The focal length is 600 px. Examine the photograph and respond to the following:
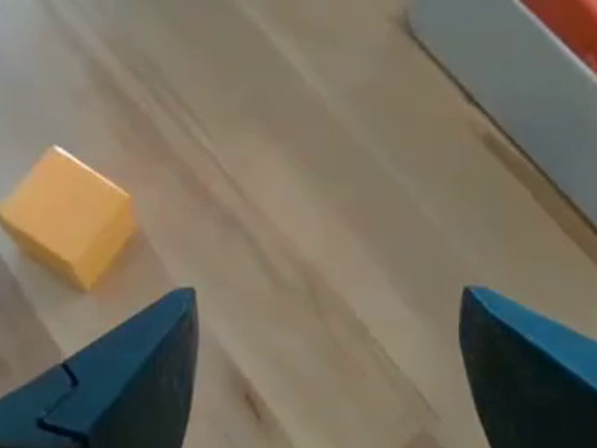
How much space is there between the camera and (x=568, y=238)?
0.815 feet

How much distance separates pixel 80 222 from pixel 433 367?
13.2 cm

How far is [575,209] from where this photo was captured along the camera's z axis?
25.3cm

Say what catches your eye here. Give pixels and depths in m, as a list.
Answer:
- loose orange block [67,216]: 0.182 m

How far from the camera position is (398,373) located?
0.706 feet

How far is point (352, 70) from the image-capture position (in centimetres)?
26.2

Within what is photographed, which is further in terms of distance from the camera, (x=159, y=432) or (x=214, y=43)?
(x=214, y=43)

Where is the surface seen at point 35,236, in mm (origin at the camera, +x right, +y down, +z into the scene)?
(-80, 4, 179)

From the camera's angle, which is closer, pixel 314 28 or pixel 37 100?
pixel 37 100

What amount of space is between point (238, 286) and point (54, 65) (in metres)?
0.118

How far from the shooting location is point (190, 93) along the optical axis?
9.60 inches

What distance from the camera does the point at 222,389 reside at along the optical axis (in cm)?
20.2

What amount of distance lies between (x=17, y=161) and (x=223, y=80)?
88mm

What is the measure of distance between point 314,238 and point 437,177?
0.198 ft

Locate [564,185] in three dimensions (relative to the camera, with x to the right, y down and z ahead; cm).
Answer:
(10.9, -1.6, 24.8)

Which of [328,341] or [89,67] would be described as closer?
[328,341]

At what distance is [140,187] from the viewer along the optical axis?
0.738ft

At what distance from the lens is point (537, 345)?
0.082 metres
